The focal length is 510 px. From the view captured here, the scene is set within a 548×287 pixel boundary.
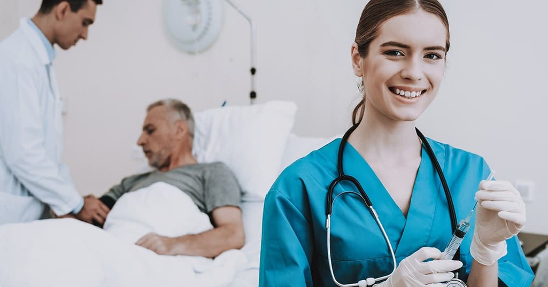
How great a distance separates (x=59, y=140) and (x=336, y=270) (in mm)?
1475

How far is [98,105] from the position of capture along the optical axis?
9.62 ft

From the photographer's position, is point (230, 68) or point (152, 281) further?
point (230, 68)

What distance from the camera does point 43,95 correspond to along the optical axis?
1848 millimetres

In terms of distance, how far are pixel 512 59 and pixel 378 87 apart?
38.2 inches

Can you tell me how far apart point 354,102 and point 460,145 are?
0.39 metres

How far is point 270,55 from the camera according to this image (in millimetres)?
2210

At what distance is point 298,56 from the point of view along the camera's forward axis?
6.92 ft

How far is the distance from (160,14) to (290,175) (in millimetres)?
2020

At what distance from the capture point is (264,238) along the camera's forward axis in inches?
34.4

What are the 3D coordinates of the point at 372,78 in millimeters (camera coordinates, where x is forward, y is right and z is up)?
(842, 161, 107)

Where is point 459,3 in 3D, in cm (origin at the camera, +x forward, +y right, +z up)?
(164, 59, 45)

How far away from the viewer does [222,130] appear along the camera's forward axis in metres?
2.08

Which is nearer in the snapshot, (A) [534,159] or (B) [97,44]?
(A) [534,159]

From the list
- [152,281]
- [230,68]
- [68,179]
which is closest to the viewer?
[152,281]

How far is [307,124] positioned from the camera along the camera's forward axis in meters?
2.12

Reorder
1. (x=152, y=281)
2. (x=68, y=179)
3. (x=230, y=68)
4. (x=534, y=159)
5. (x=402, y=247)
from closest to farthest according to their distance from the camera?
(x=402, y=247)
(x=152, y=281)
(x=534, y=159)
(x=68, y=179)
(x=230, y=68)

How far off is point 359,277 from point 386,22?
1.37 ft

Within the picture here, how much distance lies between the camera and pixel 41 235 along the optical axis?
4.26ft

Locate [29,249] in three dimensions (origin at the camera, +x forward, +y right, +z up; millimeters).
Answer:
(1247, -607, -264)

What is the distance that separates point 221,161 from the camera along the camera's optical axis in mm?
1997

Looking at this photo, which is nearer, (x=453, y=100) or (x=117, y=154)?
(x=453, y=100)

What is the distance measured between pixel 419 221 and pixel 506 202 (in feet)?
0.50
